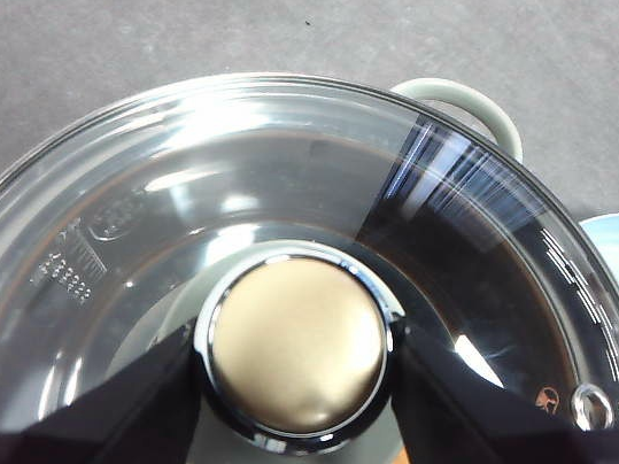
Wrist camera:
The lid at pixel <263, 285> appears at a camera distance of 0.116 meters.
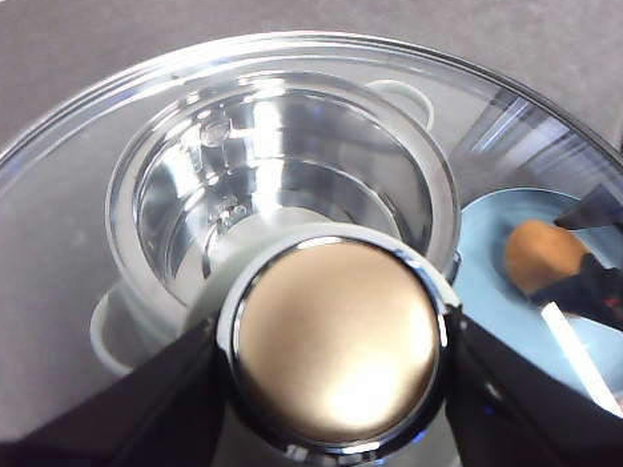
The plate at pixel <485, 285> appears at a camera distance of 0.523 meters.
